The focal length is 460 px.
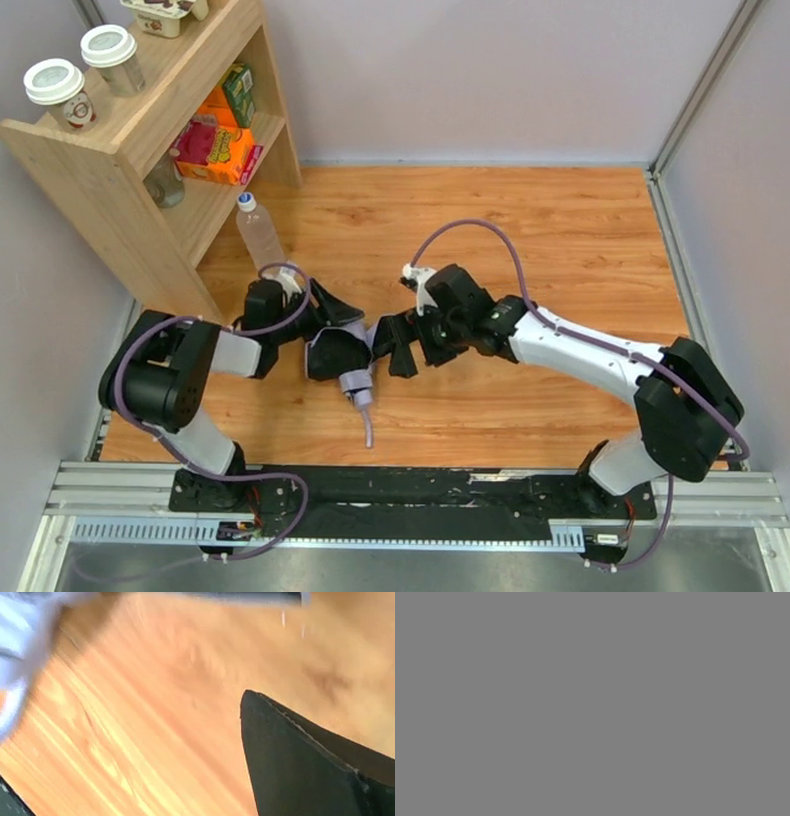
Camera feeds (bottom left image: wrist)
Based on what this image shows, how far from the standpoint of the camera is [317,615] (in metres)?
0.225

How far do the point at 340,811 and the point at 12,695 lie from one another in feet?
0.803

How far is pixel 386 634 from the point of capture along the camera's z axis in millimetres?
221

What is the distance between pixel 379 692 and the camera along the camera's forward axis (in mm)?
230

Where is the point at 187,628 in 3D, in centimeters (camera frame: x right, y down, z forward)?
(-0.6, -4.0, 24.4)

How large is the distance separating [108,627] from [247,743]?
0.138 m

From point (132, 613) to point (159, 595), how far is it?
19 mm

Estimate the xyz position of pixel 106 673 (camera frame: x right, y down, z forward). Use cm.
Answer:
(-5.3, -1.8, 26.4)

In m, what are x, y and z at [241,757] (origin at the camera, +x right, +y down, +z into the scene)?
(0.022, 0.028, 0.258)

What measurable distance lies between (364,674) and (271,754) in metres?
0.122

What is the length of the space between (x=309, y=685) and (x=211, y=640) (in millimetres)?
53

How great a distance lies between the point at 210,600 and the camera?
9.28 inches

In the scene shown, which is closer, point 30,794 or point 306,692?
point 306,692

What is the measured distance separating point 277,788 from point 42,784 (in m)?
0.222

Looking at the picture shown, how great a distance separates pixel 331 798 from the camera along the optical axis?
9.3 centimetres

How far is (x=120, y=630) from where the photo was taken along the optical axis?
25.3cm

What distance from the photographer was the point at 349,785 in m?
0.087

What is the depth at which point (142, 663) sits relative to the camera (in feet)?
0.841

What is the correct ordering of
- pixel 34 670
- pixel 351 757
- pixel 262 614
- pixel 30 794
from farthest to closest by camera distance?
pixel 30 794
pixel 34 670
pixel 262 614
pixel 351 757

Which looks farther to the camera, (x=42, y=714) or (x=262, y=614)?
(x=42, y=714)

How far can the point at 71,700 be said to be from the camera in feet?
0.906

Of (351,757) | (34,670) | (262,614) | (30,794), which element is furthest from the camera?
(30,794)

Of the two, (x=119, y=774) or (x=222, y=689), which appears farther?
(x=119, y=774)
